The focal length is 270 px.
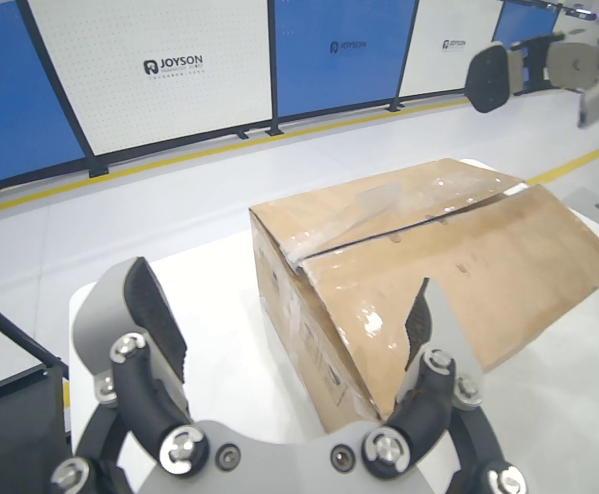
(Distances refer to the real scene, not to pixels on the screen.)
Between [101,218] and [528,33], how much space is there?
5118 millimetres

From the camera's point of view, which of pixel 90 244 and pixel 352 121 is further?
pixel 352 121

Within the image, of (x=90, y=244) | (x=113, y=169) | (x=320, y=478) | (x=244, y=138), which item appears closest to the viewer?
(x=320, y=478)

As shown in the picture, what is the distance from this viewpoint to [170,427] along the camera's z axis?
0.196 feet

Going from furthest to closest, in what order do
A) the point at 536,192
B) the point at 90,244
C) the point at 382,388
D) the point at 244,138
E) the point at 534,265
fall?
the point at 244,138 → the point at 90,244 → the point at 536,192 → the point at 534,265 → the point at 382,388

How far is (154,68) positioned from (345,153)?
1490mm

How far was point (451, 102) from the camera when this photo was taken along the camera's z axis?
11.119ft

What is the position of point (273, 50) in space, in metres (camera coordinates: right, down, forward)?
(-0.205, -1.518, 2.146)

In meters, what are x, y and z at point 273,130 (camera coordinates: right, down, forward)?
(-0.236, -1.072, 2.554)

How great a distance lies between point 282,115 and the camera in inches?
99.09

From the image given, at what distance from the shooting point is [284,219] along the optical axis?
27.6 centimetres

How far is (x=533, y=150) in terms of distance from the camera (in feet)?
8.22

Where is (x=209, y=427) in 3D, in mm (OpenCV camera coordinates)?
(-21, 42, 59)

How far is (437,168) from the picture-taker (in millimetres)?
371

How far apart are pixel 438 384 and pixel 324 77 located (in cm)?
288.4

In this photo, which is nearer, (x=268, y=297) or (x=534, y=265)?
(x=534, y=265)

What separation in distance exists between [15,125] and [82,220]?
30.02 inches

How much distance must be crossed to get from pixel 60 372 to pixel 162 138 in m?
1.98

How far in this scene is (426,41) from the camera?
9.197 feet

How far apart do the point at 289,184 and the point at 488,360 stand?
5.897ft

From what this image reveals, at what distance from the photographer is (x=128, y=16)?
1578 millimetres

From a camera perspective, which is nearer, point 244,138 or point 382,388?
point 382,388

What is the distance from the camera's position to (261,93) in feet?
7.54
